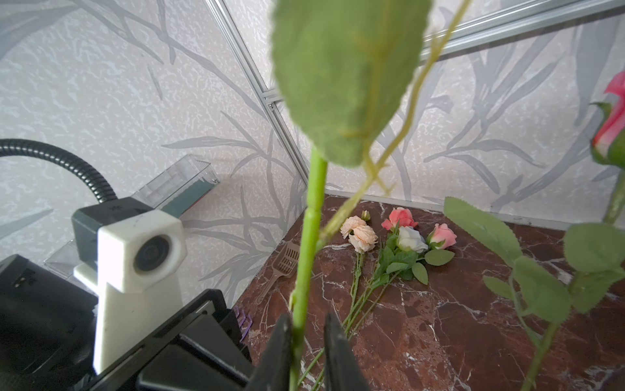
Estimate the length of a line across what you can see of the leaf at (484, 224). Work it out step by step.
Physical size ≈ 2.5 cm
Opposite edges: (474, 238), (492, 215)
Size in pixels = √((492 − 474)² + (238 − 215)²) = 29 px
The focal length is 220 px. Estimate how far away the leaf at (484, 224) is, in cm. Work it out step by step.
Depth = focal length × physical size / size in pixels = 220 × 2.5 / 29 = 19.0 cm
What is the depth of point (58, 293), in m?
0.150
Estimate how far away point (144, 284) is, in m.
0.113
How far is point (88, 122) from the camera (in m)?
0.466
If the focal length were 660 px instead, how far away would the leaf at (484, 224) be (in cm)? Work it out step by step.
Depth = focal length × physical size / size in pixels = 660 × 2.5 / 29 = 56.9 cm
